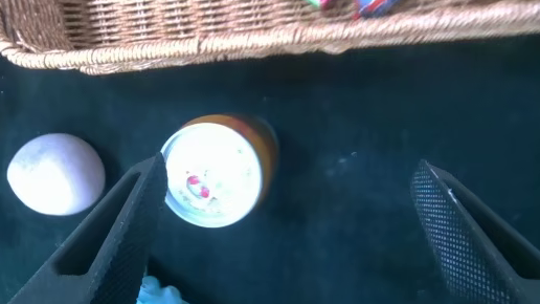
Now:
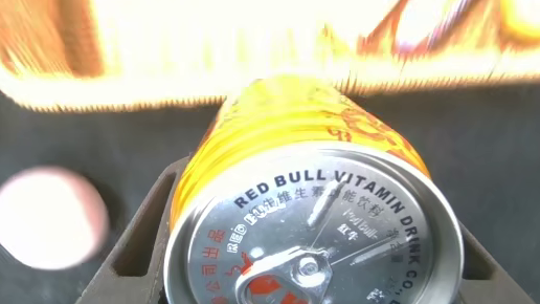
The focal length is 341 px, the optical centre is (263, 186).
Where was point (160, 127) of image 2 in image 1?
[148, 94]
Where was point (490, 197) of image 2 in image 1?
[467, 164]
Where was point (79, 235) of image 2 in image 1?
[75, 188]
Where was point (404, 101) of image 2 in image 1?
[375, 65]
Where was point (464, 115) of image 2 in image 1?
[438, 79]
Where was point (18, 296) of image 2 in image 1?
[35, 245]
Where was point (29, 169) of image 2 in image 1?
[41, 133]
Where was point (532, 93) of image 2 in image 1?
[511, 55]
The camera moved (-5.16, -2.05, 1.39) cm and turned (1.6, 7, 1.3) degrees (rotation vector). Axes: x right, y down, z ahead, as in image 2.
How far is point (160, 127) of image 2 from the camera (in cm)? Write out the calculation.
Same point in image 1: (148, 94)
Lens distortion: small
Without the rotation = (148, 94) rotated by (-1.6, -7, -1.3) degrees = (98, 103)
Disparity in x = 98 - 160 = -62 px
Pixels from centre = 98 - 263 = -165 px
Depth = (focal length * move right - pixels from centre * move ahead) / disparity = (341 * (-5.16) - (-165) * 1.39) / (-62) = (-1759.56 - (-229.35)) / (-62) = -1530.21 / (-62) = 24.7 cm
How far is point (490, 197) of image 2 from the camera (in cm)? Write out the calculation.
Same point in image 1: (467, 164)
Lens distortion: small
Without the rotation = (467, 164) rotated by (-1.6, -7, -1.3) degrees = (413, 171)
Disparity in x = 413 - 490 = -77 px
Pixels from centre = 413 - 263 = 150 px
Depth = (focal length * move right - pixels from centre * move ahead) / disparity = (341 * (-5.16) - 150 * 1.39) / (-77) = (-1759.56 - 208.5) / (-77) = -1968.06 / (-77) = 25.6 cm
